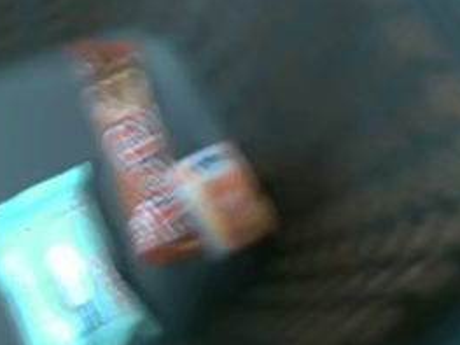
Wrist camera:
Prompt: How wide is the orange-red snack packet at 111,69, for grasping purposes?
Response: 1.7 inches

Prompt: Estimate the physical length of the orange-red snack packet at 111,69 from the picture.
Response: 6.8 inches

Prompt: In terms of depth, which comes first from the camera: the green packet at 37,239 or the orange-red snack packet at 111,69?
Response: the green packet

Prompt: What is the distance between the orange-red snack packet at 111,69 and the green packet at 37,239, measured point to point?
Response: 5.6 inches

